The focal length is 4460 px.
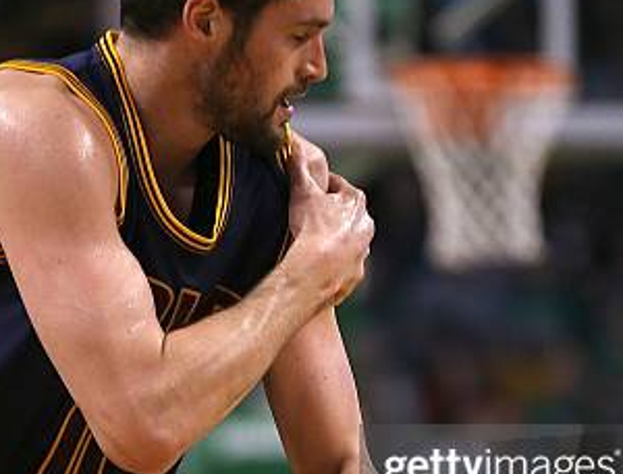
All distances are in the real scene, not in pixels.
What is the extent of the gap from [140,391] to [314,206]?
0.68 metres

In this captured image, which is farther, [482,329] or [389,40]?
[482,329]

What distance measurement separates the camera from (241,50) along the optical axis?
21.5 ft

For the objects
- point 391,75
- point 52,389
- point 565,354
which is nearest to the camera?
point 52,389

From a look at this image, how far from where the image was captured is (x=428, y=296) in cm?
2475

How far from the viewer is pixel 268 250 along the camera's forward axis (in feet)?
22.7

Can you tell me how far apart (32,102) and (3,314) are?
1.15ft

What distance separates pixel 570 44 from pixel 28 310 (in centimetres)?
903

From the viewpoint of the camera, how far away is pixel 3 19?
27.2m

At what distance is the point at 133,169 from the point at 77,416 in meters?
0.38

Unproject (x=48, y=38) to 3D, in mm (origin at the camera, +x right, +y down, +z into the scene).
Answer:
(-1574, -1188, 26743)

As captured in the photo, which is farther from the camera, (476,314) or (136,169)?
(476,314)

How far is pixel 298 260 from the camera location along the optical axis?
21.6ft

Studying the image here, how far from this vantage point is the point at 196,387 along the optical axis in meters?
6.27

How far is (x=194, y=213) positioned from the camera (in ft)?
22.2

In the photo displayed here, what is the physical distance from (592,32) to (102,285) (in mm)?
9412

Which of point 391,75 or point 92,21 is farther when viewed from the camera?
point 92,21

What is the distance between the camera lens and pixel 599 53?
15532mm

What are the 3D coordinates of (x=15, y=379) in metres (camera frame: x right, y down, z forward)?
(-0.43, 0.21, 6.48)

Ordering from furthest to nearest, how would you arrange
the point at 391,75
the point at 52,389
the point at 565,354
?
1. the point at 565,354
2. the point at 391,75
3. the point at 52,389

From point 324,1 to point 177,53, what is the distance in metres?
0.24

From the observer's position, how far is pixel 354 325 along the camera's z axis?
54.3 feet

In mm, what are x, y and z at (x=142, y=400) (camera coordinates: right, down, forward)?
(-236, 227, 6205)
